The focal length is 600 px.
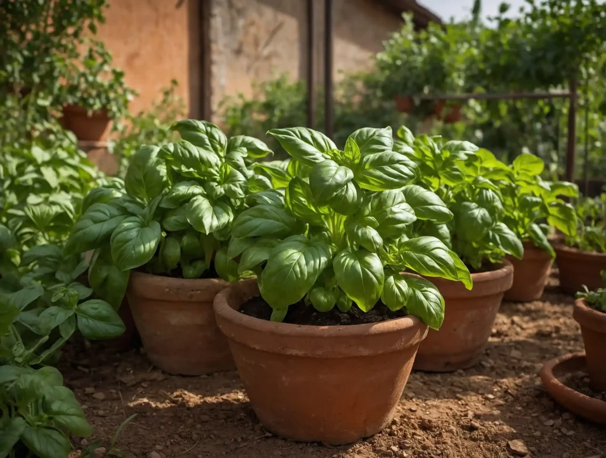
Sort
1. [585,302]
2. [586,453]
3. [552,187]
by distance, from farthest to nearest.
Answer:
[552,187] → [585,302] → [586,453]

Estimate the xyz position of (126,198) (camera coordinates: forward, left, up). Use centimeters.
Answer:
(224, 66, 11)

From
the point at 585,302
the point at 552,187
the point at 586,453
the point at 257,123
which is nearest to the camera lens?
the point at 586,453

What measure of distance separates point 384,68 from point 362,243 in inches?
208

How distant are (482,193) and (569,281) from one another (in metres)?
1.34

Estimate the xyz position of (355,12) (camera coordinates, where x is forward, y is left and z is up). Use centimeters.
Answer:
(885, -78, 319)

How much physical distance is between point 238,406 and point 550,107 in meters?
4.31

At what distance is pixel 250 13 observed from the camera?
7.01 meters

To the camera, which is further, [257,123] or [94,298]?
[257,123]

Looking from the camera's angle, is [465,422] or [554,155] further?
[554,155]

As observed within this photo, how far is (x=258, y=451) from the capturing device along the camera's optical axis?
1.70m

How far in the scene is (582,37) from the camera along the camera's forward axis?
4184 mm

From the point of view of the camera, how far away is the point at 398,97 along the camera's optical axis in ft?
20.7

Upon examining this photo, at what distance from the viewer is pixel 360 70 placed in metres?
8.64

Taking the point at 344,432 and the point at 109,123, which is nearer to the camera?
the point at 344,432

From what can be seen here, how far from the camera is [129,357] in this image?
2.40 metres

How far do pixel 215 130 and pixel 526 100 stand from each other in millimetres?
3934

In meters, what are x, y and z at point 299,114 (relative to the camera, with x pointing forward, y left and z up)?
(6.99, 0.04, 1.32)

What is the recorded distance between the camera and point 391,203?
5.84 ft

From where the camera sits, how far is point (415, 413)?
1.92 meters

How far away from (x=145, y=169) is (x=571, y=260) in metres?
2.30

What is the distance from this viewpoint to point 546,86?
176 inches

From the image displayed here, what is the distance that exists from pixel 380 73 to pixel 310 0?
3.26 metres
